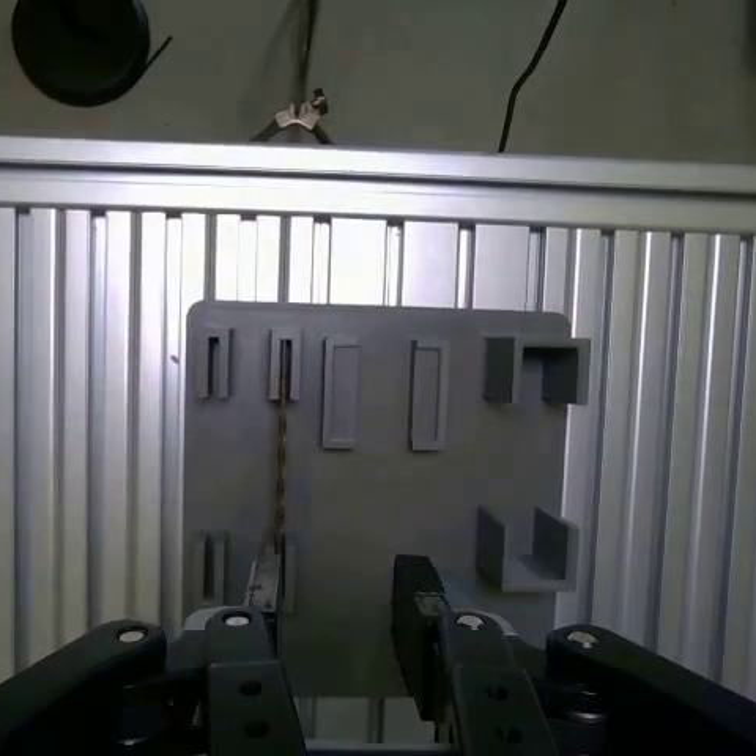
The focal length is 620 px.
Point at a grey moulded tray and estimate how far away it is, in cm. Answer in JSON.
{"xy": [429, 413], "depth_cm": 32.9}
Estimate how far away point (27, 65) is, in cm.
106.6
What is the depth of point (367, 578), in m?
0.340
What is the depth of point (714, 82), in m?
1.155
